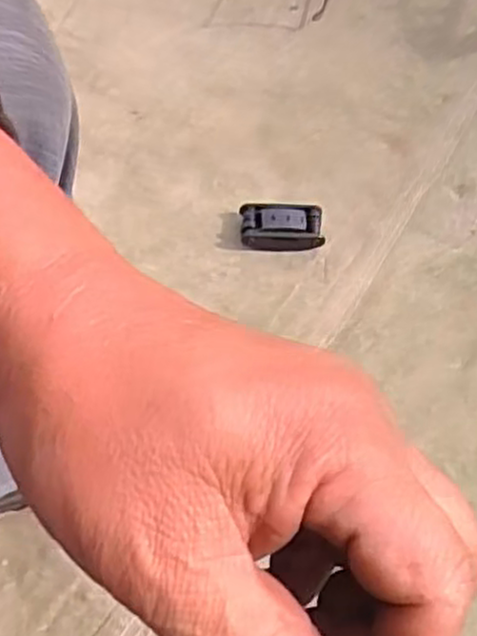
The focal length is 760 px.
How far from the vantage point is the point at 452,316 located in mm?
754

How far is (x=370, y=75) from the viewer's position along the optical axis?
2.883 ft

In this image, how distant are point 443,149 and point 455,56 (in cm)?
13.4

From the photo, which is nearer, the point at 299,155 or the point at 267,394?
the point at 267,394

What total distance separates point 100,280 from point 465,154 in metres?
0.732

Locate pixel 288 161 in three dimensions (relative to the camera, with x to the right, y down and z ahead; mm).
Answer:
(55, -171, 844)

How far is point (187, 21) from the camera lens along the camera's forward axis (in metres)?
0.919

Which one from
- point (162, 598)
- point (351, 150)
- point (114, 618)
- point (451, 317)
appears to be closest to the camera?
point (162, 598)

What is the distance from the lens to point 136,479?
15.5 cm

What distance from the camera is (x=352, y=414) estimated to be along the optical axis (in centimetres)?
16.1

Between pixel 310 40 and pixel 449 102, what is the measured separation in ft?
0.585

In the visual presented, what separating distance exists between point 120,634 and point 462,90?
0.676m

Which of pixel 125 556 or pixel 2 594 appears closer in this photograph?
pixel 125 556

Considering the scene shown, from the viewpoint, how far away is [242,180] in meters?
0.839

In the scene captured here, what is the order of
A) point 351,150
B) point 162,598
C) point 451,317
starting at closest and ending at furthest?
1. point 162,598
2. point 451,317
3. point 351,150

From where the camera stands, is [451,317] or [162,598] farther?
[451,317]

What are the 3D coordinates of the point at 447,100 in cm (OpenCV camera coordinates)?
(23.7, -24.6, 86.1)

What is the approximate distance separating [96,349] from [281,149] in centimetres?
71.5

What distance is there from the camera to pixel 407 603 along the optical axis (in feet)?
0.511

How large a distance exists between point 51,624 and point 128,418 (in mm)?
544

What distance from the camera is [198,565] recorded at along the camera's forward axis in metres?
0.153

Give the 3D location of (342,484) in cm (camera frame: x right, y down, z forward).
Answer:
(2.2, 3.5, 15.6)

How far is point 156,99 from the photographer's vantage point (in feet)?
2.894
